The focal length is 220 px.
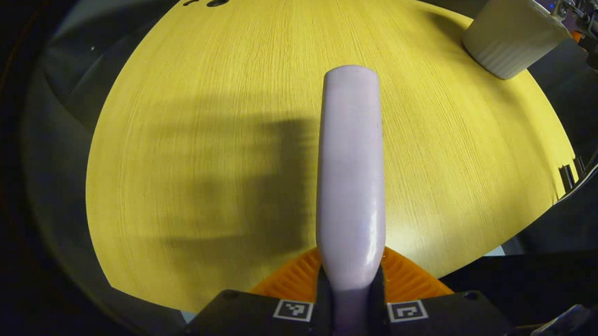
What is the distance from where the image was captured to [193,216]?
0.21m

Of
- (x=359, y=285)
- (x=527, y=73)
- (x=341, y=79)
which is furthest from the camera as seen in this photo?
(x=527, y=73)

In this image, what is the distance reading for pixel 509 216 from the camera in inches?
8.36

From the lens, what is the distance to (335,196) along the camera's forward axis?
11.2cm

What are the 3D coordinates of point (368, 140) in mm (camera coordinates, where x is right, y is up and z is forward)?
(38, 17, 116)

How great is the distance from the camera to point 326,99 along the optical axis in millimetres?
130

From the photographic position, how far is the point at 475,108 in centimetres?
27.0

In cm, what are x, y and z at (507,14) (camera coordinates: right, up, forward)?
(38.4, 34.2, 16.9)

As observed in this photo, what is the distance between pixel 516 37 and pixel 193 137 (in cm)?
59.5

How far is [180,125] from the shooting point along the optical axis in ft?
0.78

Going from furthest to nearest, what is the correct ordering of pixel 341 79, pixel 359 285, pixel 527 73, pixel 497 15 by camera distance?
pixel 527 73
pixel 497 15
pixel 341 79
pixel 359 285

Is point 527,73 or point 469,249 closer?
point 469,249

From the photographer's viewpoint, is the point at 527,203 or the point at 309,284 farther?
the point at 527,203

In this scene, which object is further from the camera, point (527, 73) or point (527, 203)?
point (527, 73)

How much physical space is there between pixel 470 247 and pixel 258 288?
262 mm

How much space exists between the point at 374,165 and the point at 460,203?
0.20m

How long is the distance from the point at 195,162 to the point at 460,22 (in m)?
0.77

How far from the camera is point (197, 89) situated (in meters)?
0.25

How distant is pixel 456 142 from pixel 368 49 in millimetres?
219

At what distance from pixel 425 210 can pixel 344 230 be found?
0.17 m

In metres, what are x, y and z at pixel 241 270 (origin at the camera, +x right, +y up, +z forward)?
(-0.063, -0.115, 0.194)

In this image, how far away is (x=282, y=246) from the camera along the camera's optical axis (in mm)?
204

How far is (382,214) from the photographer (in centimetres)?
10.9
